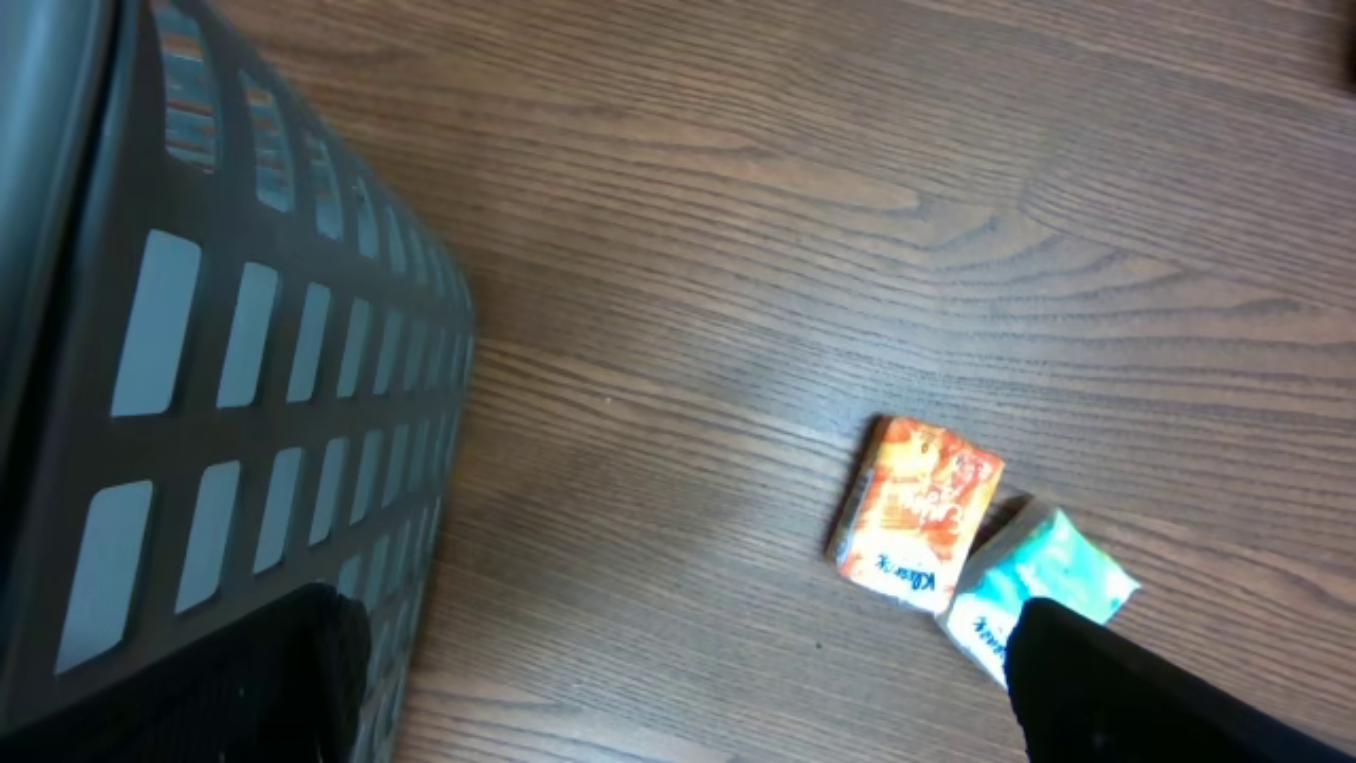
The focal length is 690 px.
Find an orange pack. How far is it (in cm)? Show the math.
Position in the image: (924, 488)
Endpoints: (881, 592), (946, 431)
Size in pixels = √((946 − 881)² + (592 − 431)²) = 174 px
Actual size ≈ 7.7 cm
Distance = focal length × actual size ÷ size in pixels = 690 × 7.7 ÷ 174 = 30.5 cm
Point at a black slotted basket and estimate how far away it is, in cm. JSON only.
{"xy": [238, 316], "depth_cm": 11.9}
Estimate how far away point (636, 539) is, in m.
0.333
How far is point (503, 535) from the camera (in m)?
0.335
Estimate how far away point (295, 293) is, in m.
0.139
